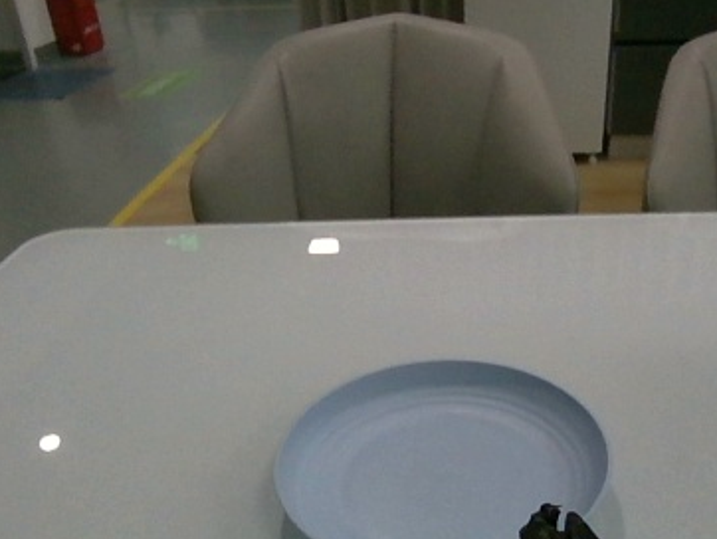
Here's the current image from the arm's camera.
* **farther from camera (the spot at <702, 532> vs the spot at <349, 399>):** The spot at <349, 399>.
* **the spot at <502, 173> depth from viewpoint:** 97.0 centimeters.
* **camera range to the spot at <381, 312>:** 68.9 centimeters.
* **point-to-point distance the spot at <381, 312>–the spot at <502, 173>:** 35.6 centimeters.
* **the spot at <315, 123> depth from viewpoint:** 104.0 centimeters.
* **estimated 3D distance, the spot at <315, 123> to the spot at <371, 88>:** 8.5 centimeters.
